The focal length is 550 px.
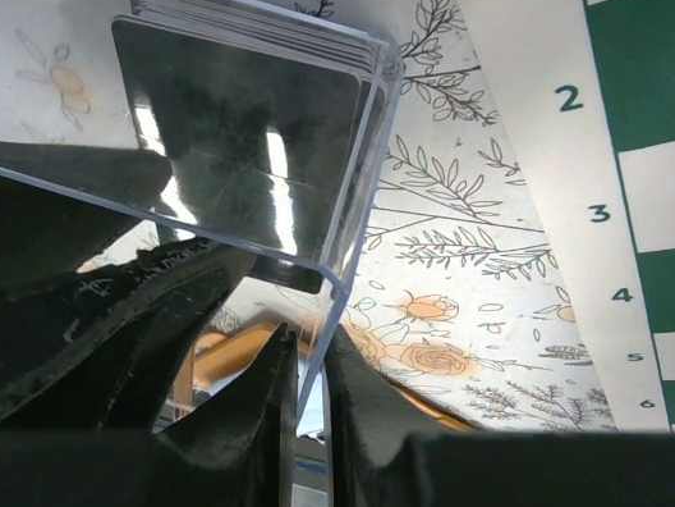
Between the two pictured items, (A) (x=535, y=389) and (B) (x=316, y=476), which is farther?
(B) (x=316, y=476)

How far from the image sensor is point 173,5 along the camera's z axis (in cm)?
12.4

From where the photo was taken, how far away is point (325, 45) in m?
0.122

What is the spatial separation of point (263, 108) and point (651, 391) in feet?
0.572

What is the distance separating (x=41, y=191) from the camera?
11.0 cm

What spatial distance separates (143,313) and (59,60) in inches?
3.47

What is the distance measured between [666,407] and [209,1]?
8.36 inches

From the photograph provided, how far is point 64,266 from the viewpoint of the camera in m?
0.128

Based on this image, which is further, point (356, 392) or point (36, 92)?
point (36, 92)

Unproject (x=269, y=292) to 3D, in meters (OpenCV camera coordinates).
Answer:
(-0.028, 0.016, 0.220)

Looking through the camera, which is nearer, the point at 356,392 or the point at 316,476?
the point at 356,392

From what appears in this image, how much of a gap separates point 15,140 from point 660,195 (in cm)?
19.1

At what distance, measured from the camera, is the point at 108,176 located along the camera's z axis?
120 mm

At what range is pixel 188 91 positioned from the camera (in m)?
0.137

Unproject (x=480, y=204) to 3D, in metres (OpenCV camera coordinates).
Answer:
(0.039, -0.013, 0.153)

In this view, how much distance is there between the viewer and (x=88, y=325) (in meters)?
0.079

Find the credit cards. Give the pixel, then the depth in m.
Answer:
(233,129), 0.140 m

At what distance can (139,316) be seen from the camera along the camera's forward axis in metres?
0.100
